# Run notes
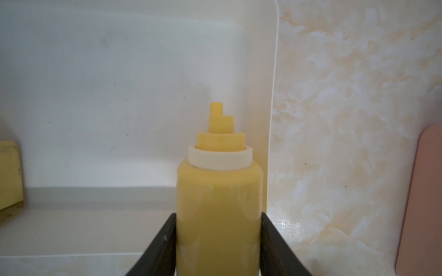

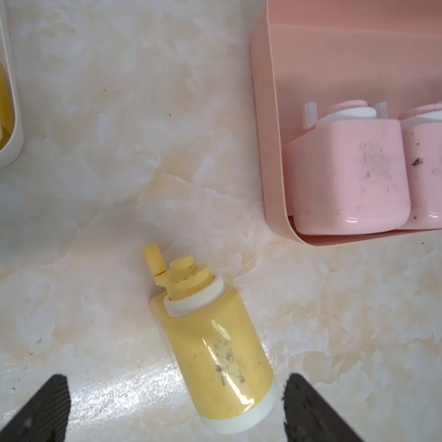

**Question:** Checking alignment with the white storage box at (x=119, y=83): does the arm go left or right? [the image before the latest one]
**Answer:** left

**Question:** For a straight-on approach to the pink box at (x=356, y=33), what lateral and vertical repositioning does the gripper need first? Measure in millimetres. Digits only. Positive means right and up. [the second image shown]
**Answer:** [+162, +110]

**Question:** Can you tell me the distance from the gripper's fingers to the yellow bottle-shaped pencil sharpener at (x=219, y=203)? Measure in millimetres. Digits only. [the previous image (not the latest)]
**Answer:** 38

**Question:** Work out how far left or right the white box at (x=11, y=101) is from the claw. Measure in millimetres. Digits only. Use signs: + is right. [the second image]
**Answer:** -101

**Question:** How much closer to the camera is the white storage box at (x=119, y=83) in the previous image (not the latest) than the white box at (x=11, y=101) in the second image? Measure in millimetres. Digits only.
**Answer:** 45

